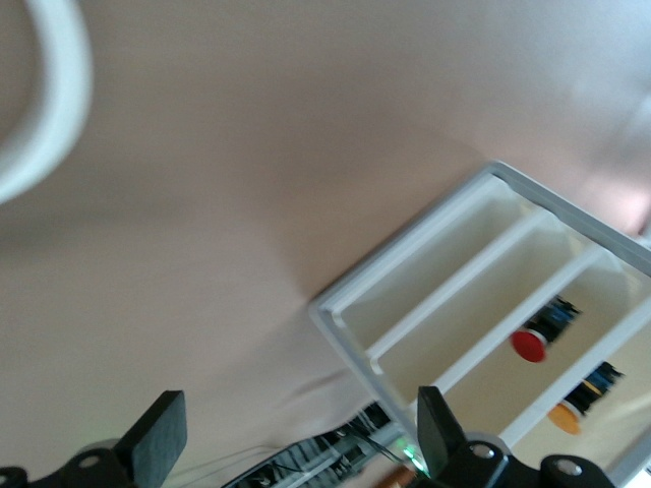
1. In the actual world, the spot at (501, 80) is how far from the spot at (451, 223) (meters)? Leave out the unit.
0.153
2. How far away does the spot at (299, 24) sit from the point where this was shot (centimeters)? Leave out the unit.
23.7
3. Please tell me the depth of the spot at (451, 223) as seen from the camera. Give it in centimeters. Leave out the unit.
44.7
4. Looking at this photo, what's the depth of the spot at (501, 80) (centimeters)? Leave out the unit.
38.2
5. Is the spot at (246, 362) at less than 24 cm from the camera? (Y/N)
N
